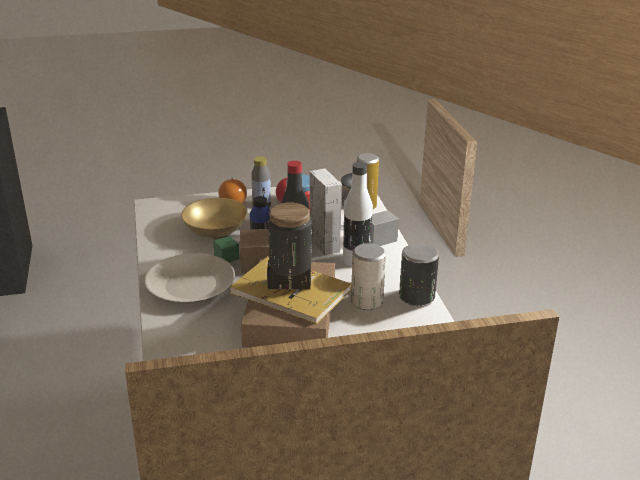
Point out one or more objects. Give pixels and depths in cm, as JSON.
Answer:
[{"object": "can", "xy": [368, 276], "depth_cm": 162.6}]

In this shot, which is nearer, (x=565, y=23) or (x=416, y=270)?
(x=416, y=270)

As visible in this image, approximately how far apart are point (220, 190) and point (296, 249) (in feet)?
1.77

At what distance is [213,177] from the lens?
12.962ft

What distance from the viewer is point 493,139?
4.37 metres

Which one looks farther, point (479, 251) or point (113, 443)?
point (479, 251)

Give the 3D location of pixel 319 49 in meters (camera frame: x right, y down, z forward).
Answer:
(-0.003, -1.249, 5.459)

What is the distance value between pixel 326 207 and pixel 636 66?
271.5 cm

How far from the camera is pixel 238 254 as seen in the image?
182.6cm

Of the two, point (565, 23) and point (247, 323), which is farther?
point (565, 23)

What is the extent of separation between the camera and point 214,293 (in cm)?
169.5

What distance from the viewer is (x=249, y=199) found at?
2.08 metres

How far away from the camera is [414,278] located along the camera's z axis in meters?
1.65

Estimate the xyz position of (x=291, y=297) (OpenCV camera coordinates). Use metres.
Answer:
(-0.054, 0.110, 1.589)

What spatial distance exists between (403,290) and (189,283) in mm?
446

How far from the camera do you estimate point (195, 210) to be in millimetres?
1968

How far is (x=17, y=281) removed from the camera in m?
3.06

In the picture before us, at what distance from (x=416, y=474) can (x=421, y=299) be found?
1.419 ft
